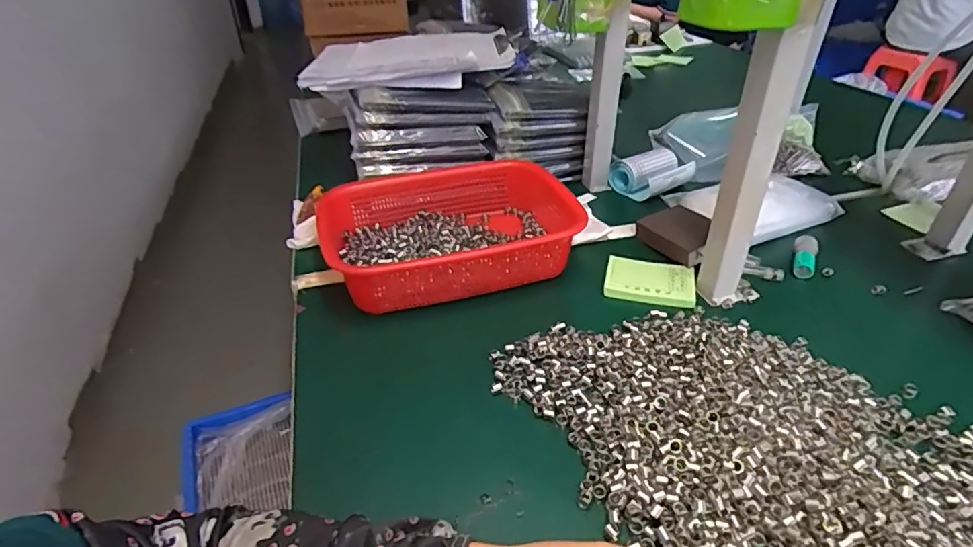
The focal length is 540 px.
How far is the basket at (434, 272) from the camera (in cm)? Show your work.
Endpoints: (322, 256), (583, 211)
True span ≈ 31.1 cm
Span in the image = √((583 - 322)² + (256 - 211)²) = 265 px
Distance from the camera = focal length · true span / span in the image = 540 · 31.1 / 265 = 63.4 cm
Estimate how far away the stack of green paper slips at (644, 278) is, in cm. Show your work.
Endpoints: (605, 275), (696, 289)
True span ≈ 10.2 cm
Span in the image = √((696 - 605)² + (289 - 275)²) = 92 px
Distance from the camera = focal length · true span / span in the image = 540 · 10.2 / 92 = 59.9 cm
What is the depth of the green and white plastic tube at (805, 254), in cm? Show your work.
Endpoints: (806, 234), (804, 279)
True span ≈ 5.3 cm
Span in the image = √((806 - 804)² + (279 - 234)²) = 45 px
Distance from the camera = focal length · true span / span in the image = 540 · 5.3 / 45 = 63.6 cm
